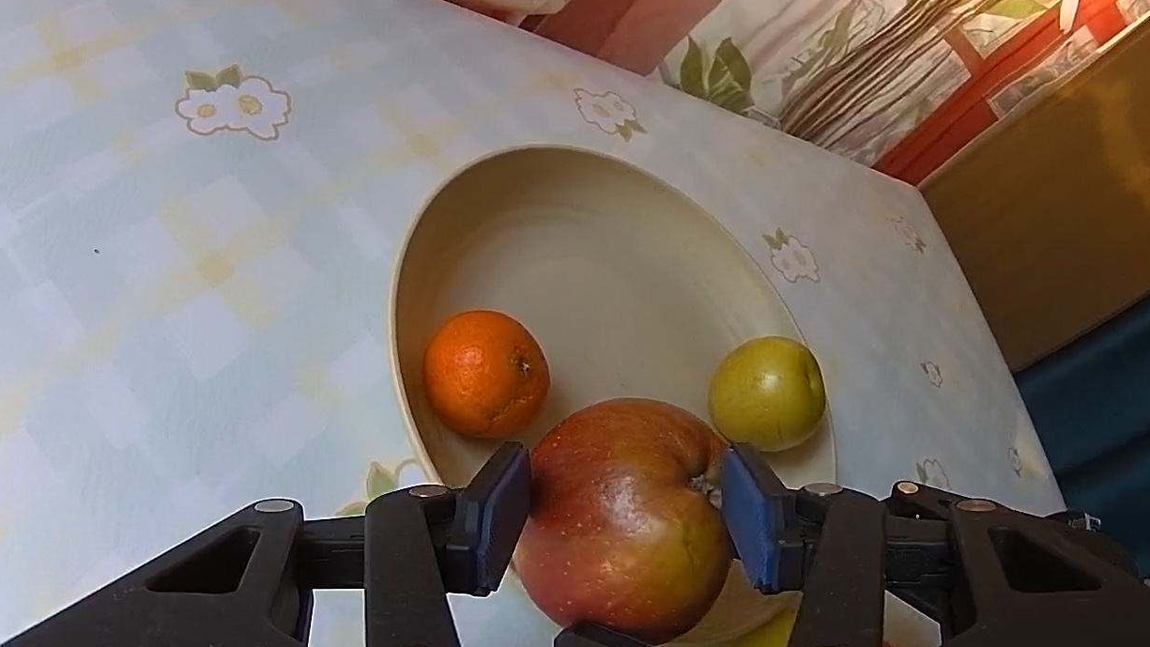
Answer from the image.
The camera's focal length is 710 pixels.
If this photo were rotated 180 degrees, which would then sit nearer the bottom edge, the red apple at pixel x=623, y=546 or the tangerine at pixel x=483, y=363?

the tangerine

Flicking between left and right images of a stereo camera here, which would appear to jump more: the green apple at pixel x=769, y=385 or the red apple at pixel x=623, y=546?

the red apple

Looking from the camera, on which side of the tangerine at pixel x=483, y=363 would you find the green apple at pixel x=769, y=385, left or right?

right

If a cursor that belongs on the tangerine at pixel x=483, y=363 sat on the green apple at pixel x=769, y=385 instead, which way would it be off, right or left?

right

